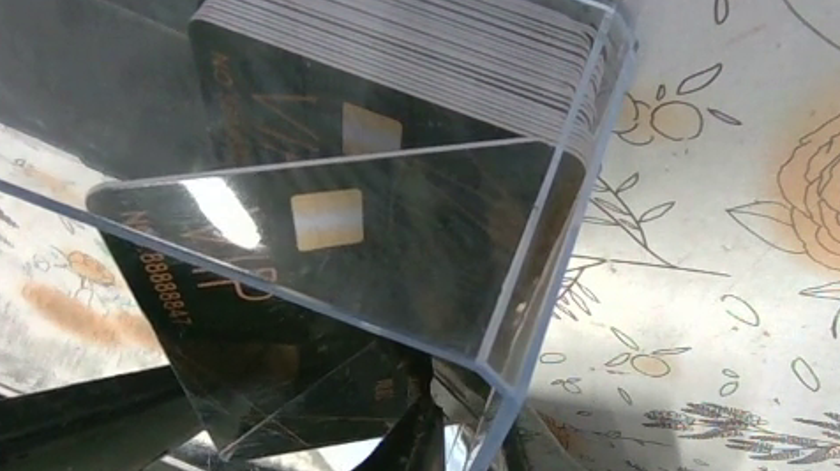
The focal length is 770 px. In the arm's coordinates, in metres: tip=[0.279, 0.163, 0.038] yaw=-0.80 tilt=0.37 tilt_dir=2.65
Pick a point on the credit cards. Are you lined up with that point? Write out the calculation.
Credit cards: pixel (408, 46)
Going straight down, the gripper lands at: (470, 404)
Offset right in the image ~ -0.016 m
Offset up in the image ~ 0.066 m
Image right, in the arm's axes = (cos(yaw), sin(yaw)) = (cos(-0.80), sin(-0.80)) = (0.697, -0.717)
Image up, in the arm's axes = (-sin(yaw), cos(yaw)) = (0.717, 0.697)
Move = offset right * image right + offset up * image up = -0.016 * (0.697, -0.717) + 0.066 * (0.717, 0.697) = (0.036, 0.057) m
Target = tip + move = (0.279, 0.163) + (0.036, 0.057) = (0.315, 0.220) m
Length of the move = sqrt(0.036**2 + 0.057**2) = 0.067 m
Lined up (within 0.02 m)? 0.067 >= 0.02, so no
